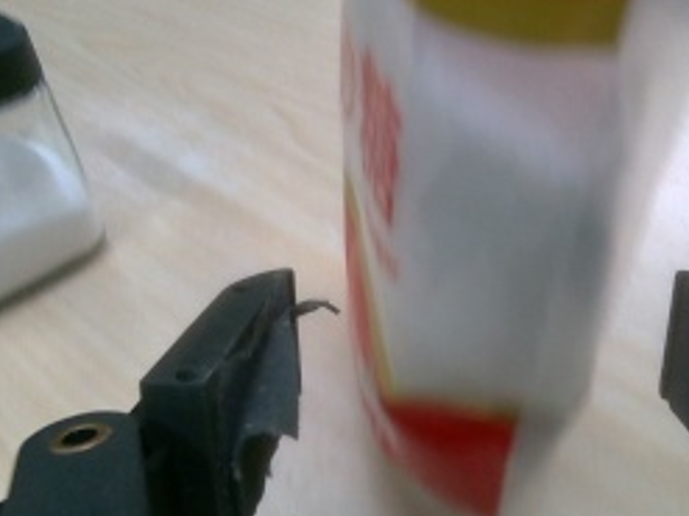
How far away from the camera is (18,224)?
0.215m

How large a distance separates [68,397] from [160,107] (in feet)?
0.602

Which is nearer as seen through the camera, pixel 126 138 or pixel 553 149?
pixel 553 149

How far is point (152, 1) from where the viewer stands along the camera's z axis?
452mm

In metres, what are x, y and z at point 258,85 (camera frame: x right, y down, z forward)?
(-0.046, -0.096, 0.346)

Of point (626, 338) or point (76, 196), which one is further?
point (76, 196)

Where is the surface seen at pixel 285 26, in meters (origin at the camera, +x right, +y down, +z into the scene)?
(-0.036, -0.150, 0.404)

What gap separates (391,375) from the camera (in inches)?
4.61

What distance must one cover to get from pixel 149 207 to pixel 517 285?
0.704 feet

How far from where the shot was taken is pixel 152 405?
67 millimetres

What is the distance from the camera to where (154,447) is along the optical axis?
68 millimetres

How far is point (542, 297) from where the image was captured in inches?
3.11

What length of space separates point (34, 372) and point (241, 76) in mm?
208

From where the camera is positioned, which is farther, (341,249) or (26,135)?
(341,249)

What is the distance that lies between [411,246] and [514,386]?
0.095 feet

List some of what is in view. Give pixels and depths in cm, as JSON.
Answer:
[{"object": "pouch", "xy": [483, 196], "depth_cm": 7.7}]

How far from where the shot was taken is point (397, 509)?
0.516 feet

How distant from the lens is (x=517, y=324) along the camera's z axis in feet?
0.280
